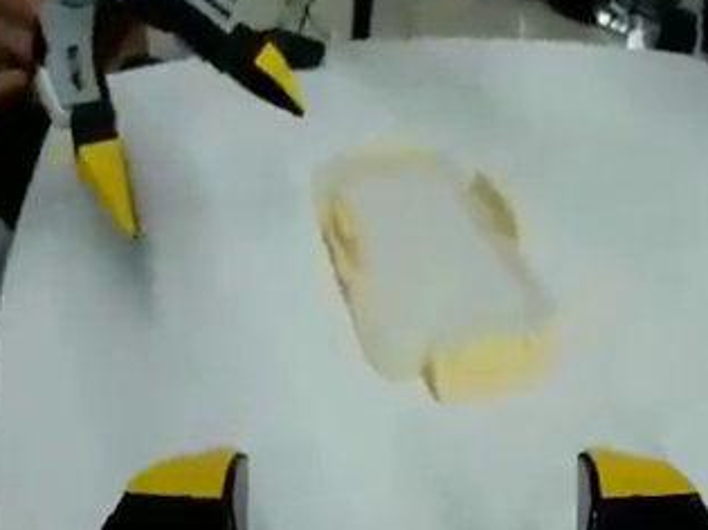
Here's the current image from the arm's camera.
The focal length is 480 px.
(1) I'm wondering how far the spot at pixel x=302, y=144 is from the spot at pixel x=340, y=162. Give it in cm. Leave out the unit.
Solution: 4.1
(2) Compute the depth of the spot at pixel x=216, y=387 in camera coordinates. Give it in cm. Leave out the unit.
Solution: 21.5
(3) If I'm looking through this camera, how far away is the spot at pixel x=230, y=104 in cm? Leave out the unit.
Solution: 41.9
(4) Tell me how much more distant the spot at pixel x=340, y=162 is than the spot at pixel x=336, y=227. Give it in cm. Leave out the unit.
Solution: 5.5
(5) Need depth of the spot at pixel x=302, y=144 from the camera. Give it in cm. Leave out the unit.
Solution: 37.2
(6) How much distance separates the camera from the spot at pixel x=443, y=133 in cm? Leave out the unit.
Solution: 39.9
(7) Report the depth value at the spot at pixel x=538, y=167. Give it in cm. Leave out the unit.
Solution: 37.0
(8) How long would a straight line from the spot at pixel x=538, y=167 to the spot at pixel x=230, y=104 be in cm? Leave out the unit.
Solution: 28.4
